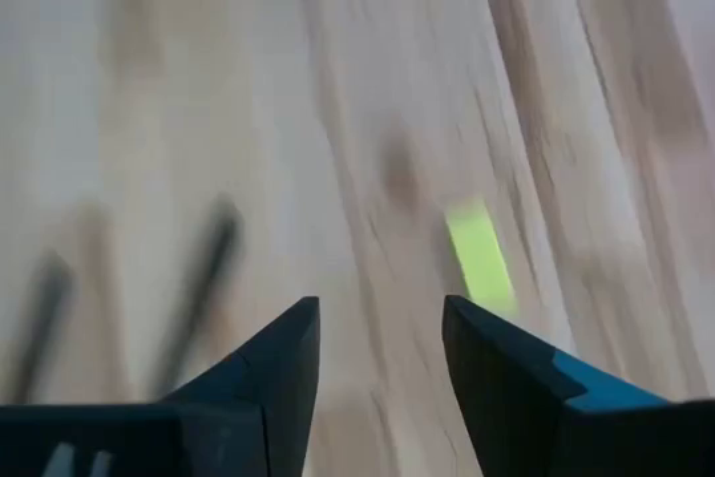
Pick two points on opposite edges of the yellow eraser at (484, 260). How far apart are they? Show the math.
Actual size: about 2.1 cm
Opposite edges: (461, 268), (503, 255)
Size in pixels = sqrt((503 - 461)^2 + (268 - 255)^2) = 44 px
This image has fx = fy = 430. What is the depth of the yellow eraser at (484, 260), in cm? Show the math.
Distance = focal length * actual size / size in pixels = 430 * 2.1 / 44 = 20.5 cm
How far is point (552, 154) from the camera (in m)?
0.206
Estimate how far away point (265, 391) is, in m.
0.061
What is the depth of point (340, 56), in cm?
22.0
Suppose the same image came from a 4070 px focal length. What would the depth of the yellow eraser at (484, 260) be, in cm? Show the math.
Distance = focal length * actual size / size in pixels = 4070 * 2.1 / 44 = 194.2 cm
